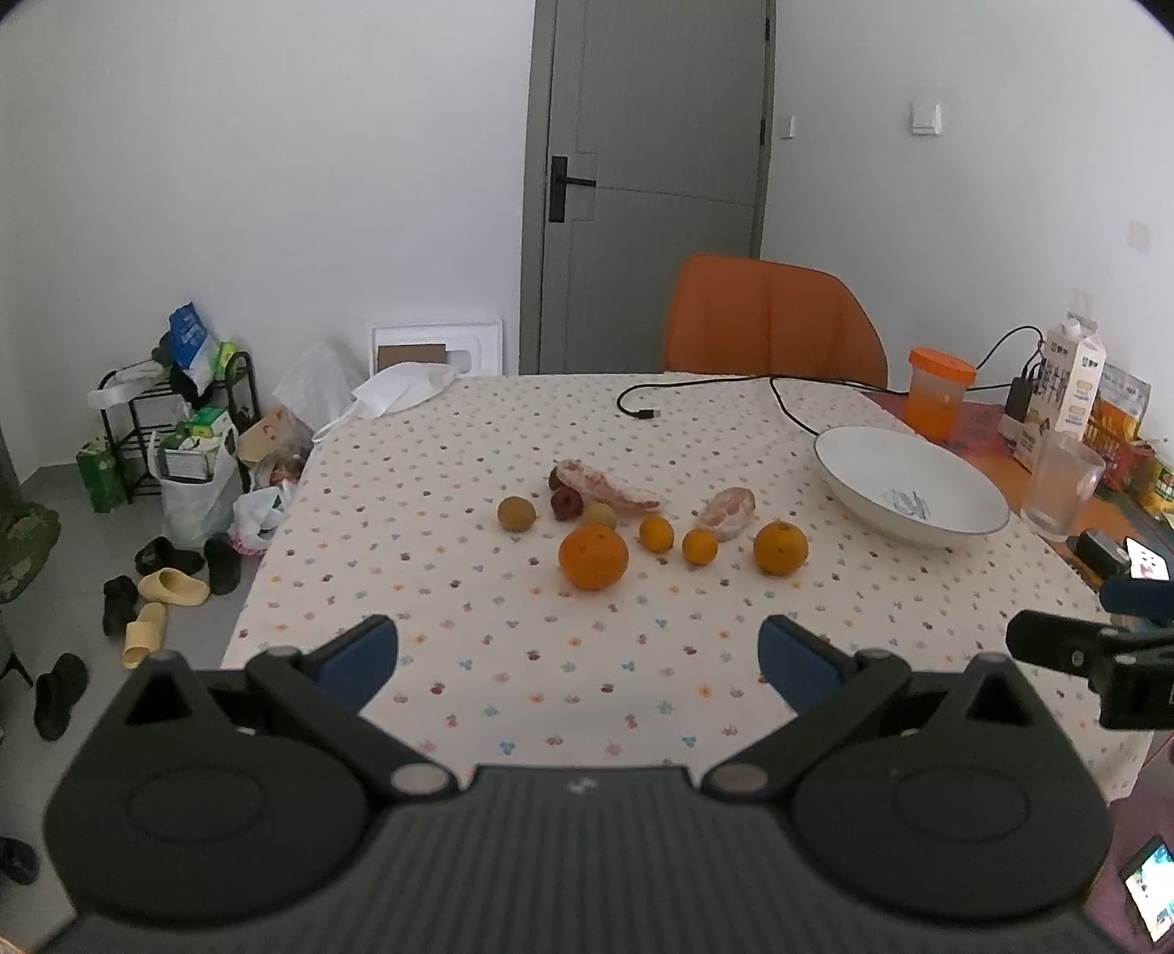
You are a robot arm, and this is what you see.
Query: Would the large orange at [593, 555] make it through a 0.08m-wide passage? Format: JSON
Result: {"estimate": true}
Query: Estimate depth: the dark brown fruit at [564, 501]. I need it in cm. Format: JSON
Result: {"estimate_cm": 40}
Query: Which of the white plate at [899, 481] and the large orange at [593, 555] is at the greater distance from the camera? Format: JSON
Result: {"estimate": "white plate"}
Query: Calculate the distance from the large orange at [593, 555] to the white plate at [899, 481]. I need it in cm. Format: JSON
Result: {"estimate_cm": 35}
